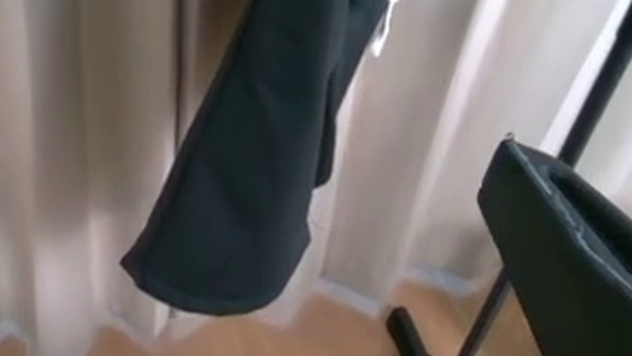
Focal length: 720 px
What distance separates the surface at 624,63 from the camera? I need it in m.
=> 0.871 m
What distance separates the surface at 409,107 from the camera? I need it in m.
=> 1.237 m
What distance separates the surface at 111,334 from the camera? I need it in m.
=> 1.385 m
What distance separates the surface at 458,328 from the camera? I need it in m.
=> 1.555 m
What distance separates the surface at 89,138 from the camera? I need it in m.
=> 1.064 m
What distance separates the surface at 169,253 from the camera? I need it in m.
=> 0.566 m
